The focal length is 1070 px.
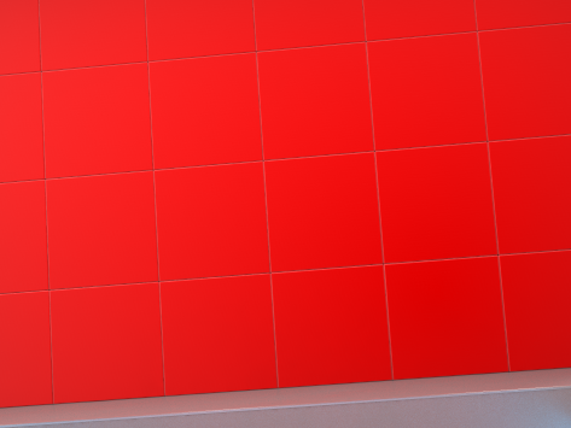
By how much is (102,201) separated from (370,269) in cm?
124

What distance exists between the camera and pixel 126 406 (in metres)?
4.41

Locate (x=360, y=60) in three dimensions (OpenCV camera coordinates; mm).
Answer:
(335, -687, 4759)

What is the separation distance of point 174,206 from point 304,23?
3.32ft

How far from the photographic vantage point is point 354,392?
4224mm

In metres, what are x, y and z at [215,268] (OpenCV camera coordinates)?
(-0.31, 0.24, 4.79)

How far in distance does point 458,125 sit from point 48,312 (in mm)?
2001

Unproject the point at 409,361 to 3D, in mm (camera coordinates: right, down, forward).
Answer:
(537, 633, 4637)

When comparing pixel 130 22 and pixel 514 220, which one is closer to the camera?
pixel 514 220

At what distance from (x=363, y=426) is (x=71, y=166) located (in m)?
1.90

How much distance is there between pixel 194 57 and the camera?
4.87 metres

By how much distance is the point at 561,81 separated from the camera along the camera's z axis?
4627 mm

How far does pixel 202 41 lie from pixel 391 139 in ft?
3.20

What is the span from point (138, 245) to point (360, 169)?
3.44ft

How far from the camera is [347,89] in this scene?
4.76m

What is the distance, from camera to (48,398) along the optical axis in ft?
15.9

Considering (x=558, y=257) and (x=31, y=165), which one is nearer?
(x=558, y=257)

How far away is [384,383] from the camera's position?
4500mm

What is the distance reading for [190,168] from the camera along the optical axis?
483cm

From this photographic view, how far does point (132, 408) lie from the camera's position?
433cm

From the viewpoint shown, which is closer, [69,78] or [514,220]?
[514,220]
